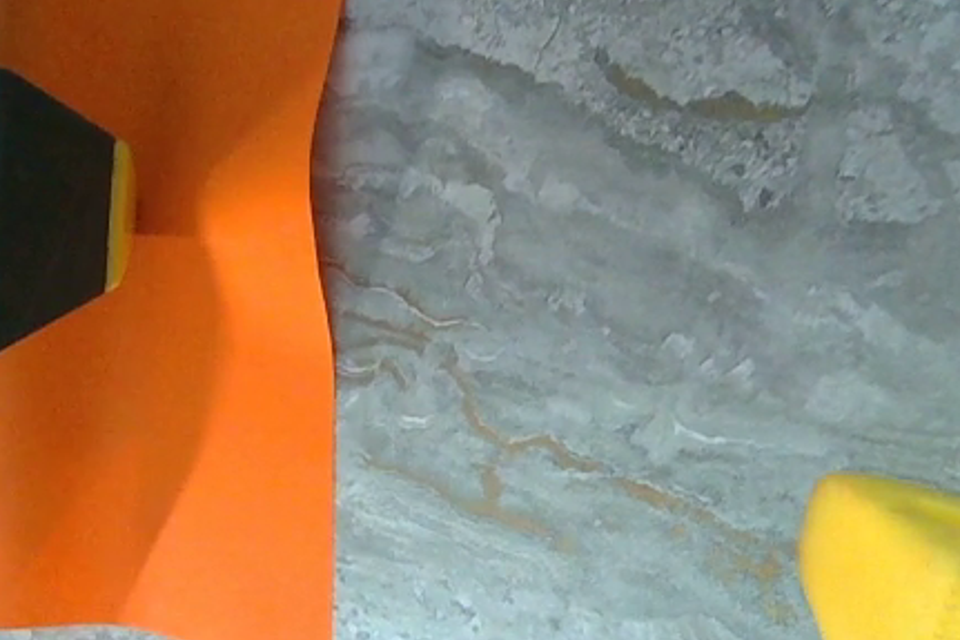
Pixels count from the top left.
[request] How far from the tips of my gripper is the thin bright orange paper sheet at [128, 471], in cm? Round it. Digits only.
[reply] 15
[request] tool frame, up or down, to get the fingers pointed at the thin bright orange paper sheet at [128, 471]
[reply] down
